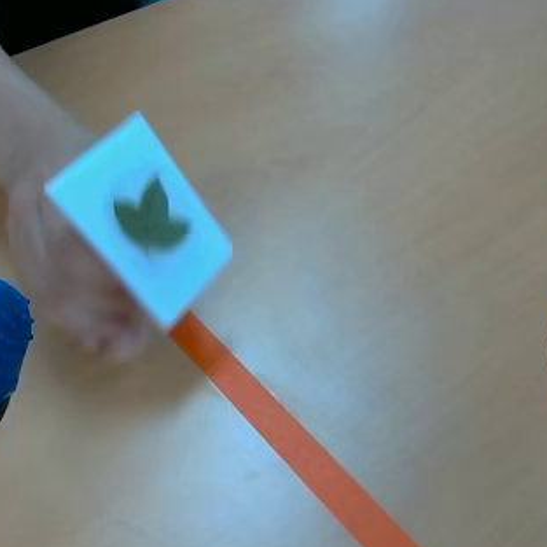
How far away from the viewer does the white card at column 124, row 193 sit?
330 mm
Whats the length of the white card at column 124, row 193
93 mm
